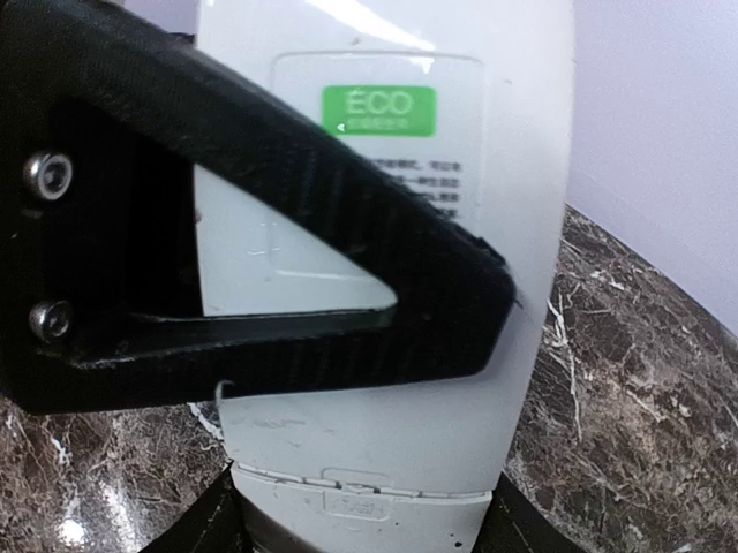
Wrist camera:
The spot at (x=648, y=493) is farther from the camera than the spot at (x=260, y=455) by 0.141 m.
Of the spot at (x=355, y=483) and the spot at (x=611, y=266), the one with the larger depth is the spot at (x=611, y=266).
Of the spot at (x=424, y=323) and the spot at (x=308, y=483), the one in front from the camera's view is the spot at (x=424, y=323).
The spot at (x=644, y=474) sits 0.222 m from the camera.
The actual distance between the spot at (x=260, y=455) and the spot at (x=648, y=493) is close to 0.305 m.
